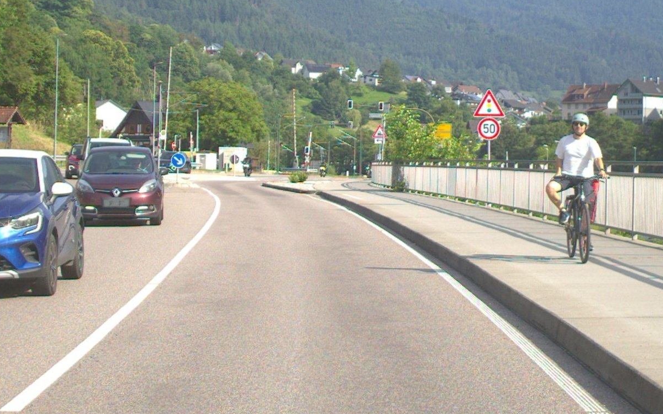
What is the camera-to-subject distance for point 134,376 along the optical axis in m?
12.8

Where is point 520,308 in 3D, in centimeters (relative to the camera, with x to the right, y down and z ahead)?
(188, 100, 1872)

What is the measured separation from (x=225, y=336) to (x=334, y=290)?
5082mm

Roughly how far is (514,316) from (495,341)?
7.71ft

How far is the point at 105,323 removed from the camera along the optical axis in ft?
54.5

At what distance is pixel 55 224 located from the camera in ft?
66.1

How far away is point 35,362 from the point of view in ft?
44.4

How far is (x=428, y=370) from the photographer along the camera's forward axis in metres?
13.3

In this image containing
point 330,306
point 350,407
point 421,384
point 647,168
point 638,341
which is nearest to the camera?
point 350,407

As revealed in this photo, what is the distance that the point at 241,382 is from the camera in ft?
41.0

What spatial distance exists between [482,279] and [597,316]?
23.9ft

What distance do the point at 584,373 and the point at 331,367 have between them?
179cm

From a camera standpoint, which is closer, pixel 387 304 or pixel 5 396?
pixel 5 396

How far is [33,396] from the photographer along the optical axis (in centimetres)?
1170

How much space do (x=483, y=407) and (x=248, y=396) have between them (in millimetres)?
1546

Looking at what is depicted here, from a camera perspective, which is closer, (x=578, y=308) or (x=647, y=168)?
(x=578, y=308)

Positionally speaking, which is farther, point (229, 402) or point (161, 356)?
point (161, 356)

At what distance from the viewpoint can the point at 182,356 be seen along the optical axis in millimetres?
14074

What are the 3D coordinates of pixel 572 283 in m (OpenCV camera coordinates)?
(2.45, 0.77, 19.10)

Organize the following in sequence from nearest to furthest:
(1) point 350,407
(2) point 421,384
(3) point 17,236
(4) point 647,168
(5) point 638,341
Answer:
(1) point 350,407
(2) point 421,384
(5) point 638,341
(3) point 17,236
(4) point 647,168

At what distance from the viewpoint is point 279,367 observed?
13.3 meters

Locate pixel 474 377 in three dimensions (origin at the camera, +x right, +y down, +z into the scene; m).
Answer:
(0.97, 1.15, 12.72)

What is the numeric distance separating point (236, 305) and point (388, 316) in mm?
1890
